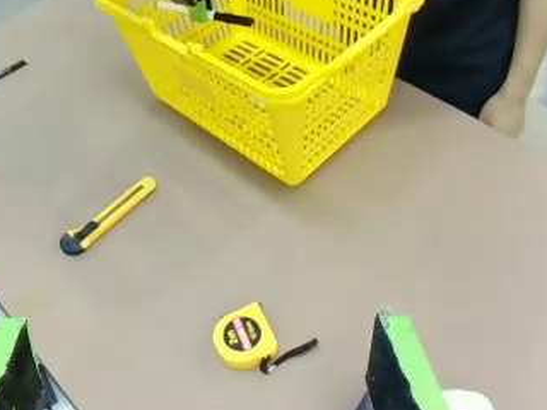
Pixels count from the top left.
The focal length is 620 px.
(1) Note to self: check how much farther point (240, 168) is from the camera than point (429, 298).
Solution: 13.5 cm
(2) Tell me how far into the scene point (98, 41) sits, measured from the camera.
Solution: 99.0 cm
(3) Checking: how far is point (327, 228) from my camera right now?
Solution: 71.5 cm
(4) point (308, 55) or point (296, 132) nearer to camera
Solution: point (296, 132)
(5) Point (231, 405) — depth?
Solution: 59.4 cm
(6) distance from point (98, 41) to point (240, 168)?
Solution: 39.7 cm
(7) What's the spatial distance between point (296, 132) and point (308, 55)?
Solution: 26.3 cm
